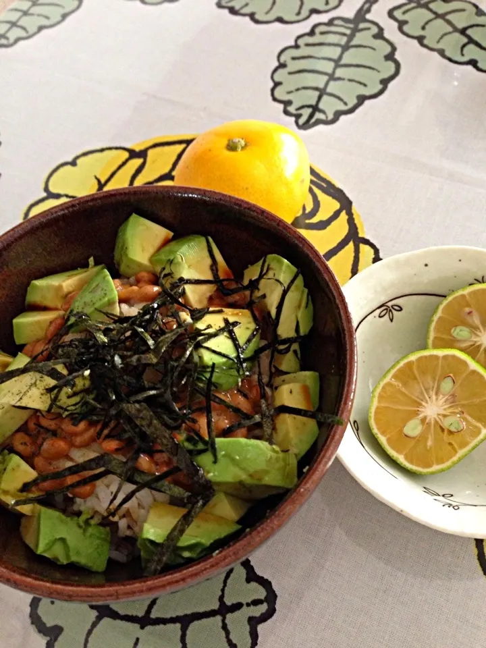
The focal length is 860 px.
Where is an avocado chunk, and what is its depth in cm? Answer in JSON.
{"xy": [248, 468], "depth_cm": 32.0}
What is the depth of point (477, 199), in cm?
46.6
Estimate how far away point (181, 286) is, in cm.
36.3
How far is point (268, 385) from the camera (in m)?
0.357
